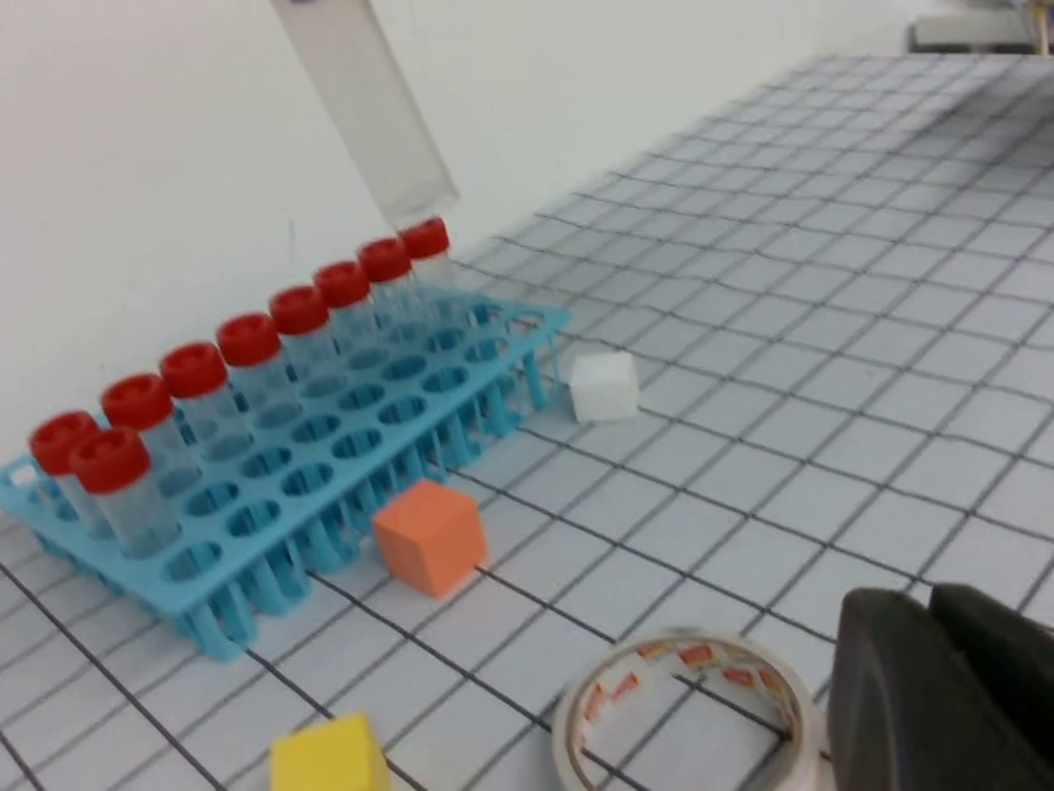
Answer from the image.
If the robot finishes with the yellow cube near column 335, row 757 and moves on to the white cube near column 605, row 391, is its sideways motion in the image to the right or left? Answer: right
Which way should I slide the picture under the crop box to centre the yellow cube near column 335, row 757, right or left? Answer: right
